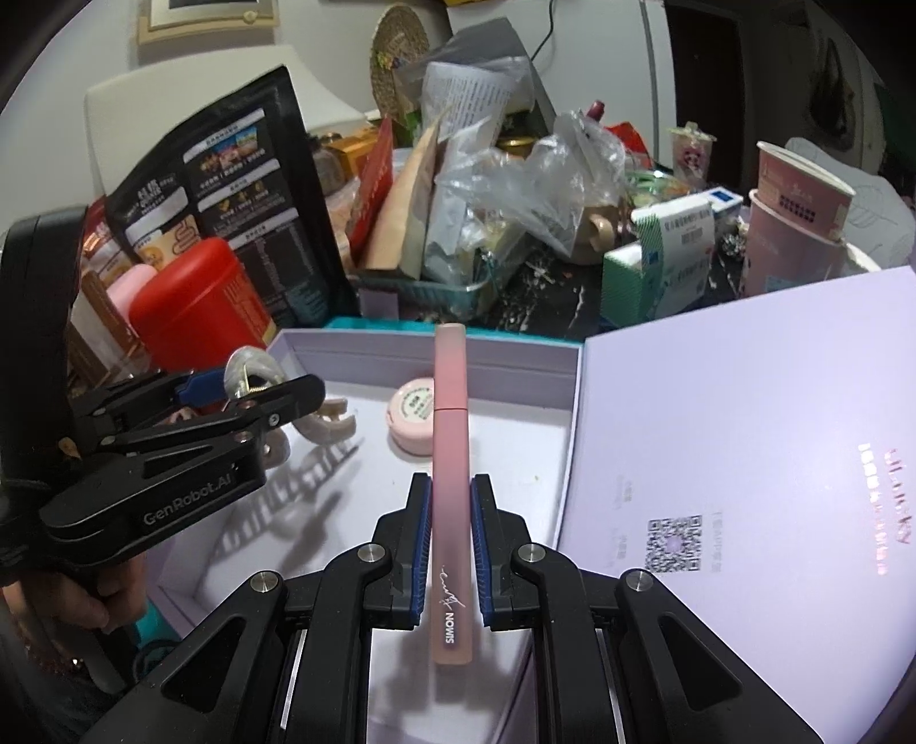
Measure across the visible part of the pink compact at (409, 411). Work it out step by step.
Physical size ≈ 4.8 cm
Opposite edges: (409, 380), (409, 454)
Size in the image = 454 - 380 = 74 px
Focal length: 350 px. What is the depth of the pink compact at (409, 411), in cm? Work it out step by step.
Distance = focal length * physical size / size in the image = 350 * 4.8 / 74 = 22.7 cm
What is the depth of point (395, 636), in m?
0.151
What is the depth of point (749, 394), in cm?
9.8
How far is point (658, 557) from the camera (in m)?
0.089
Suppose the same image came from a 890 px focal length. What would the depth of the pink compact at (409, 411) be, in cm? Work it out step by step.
Distance = focal length * physical size / size in the image = 890 * 4.8 / 74 = 57.7 cm
